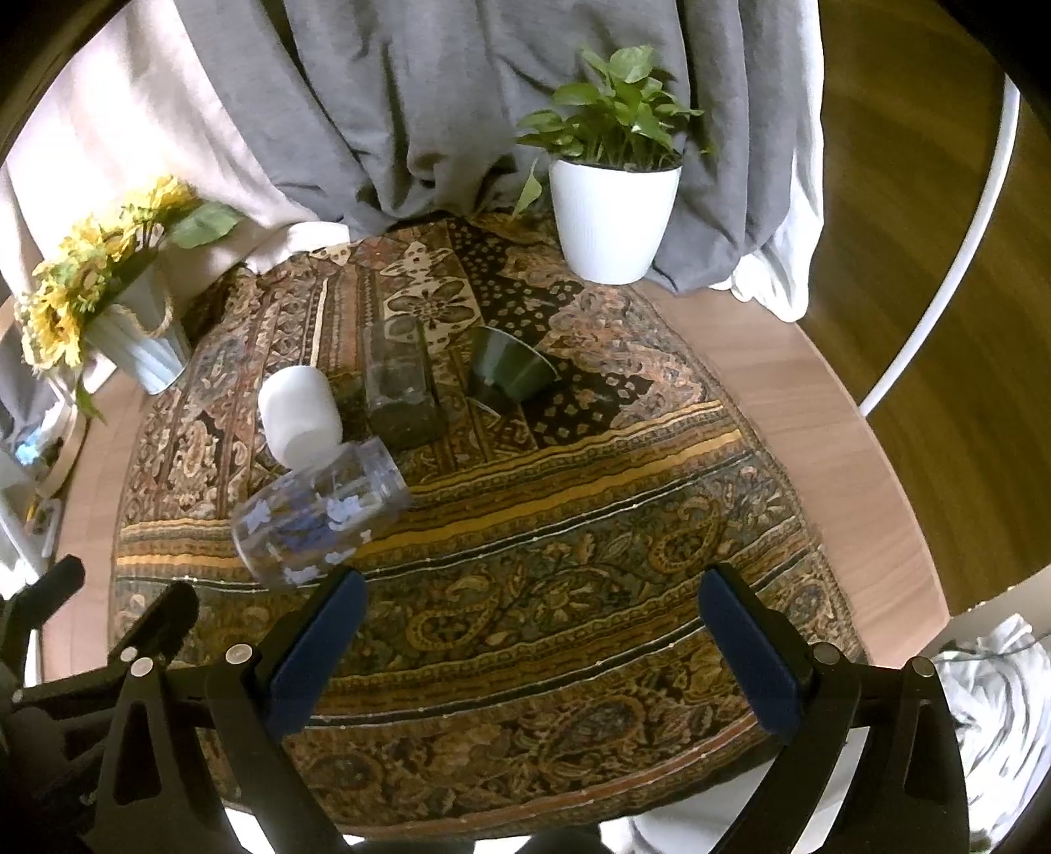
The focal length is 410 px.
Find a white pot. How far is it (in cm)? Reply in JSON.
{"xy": [611, 217], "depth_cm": 34.9}
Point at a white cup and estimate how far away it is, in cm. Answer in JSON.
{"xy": [299, 411], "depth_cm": 26.9}
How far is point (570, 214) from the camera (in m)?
0.369
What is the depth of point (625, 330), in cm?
37.9
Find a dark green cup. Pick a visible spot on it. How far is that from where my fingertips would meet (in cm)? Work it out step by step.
Where the fingertips would meet: pixel (533, 561), depth ~ 12.9 cm
Dark green cup: pixel (513, 372), depth ~ 29.6 cm
Forward = object depth - fingertip depth = 29.6 - 12.9 = 16.7 cm
Right of the fingertips ~ -1.4 cm
Down from the fingertips ~ -9.4 cm
Distance = sqrt(forward**2 + right**2 + down**2) = sqrt(16.7**2 + (-1.4)**2 + (-9.4)**2) = 19.2 cm
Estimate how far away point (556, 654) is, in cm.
22.9
